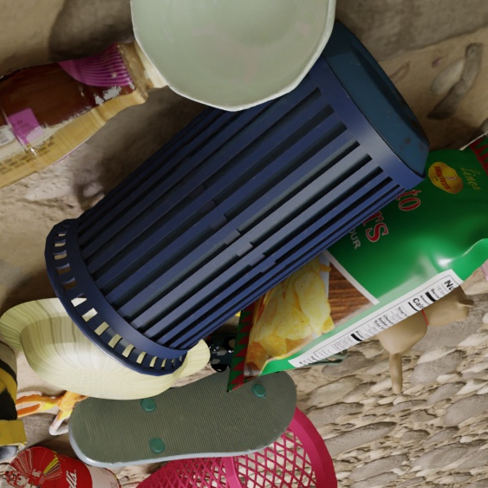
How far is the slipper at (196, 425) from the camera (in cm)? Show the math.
Edge pixels: (68, 430), (296, 407)
Physical size parallel to the image plane ≈ 24.2 cm
Size in pixels = √((296 - 68)² + (430 - 407)²) = 229 px
Focal length ≈ 800 px
Distance from the camera = focal length × physical size / size in pixels = 800 × 24.2 / 229 = 84.5 cm
